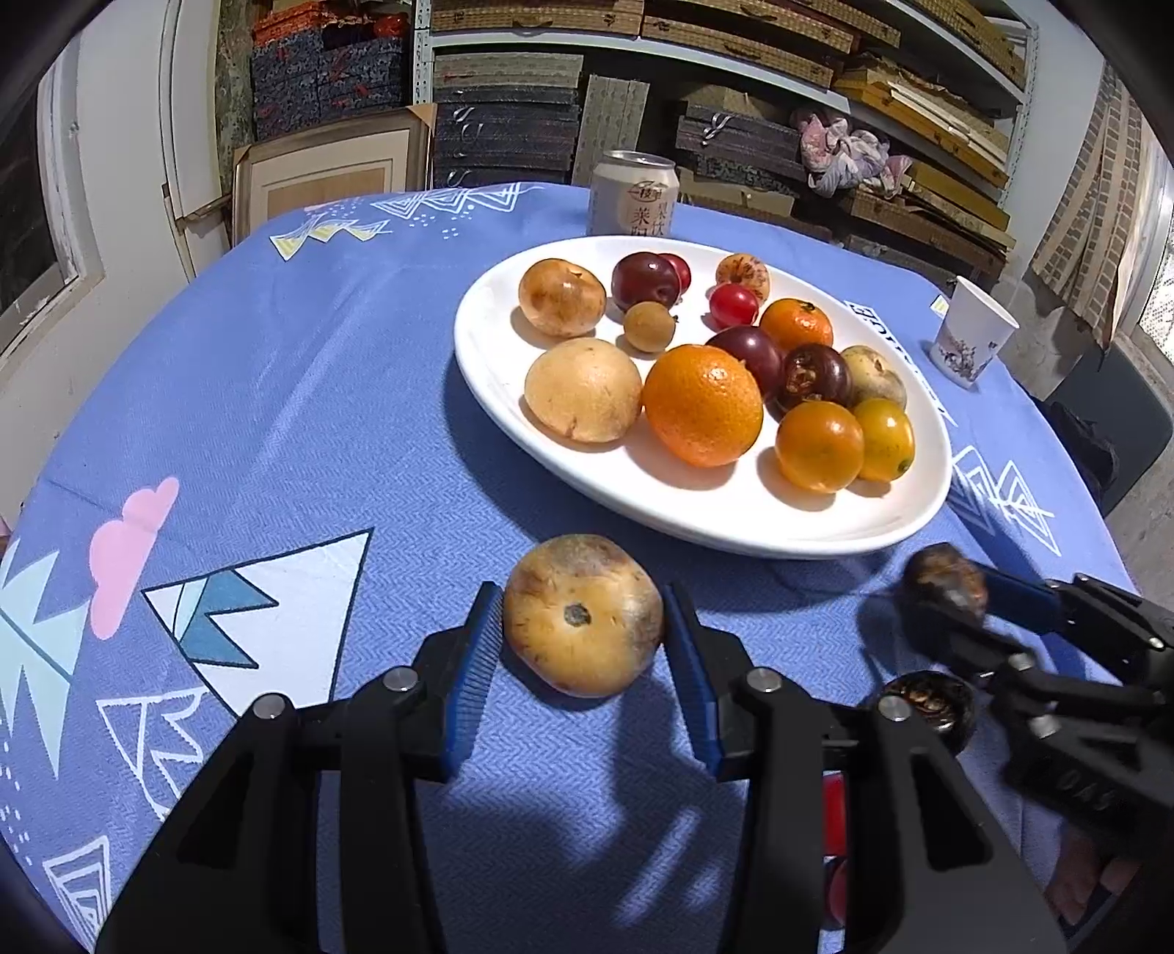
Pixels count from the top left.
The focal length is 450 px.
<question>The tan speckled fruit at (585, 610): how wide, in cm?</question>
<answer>About 4.3 cm.</answer>
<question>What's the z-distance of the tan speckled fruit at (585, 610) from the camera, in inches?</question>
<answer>About 4.2 in.</answer>
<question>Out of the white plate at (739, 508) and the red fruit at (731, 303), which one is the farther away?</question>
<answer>The red fruit.</answer>
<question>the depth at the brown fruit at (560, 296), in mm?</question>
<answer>About 201 mm.</answer>
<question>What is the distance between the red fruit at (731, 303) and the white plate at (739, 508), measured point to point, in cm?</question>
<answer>About 14.2 cm.</answer>
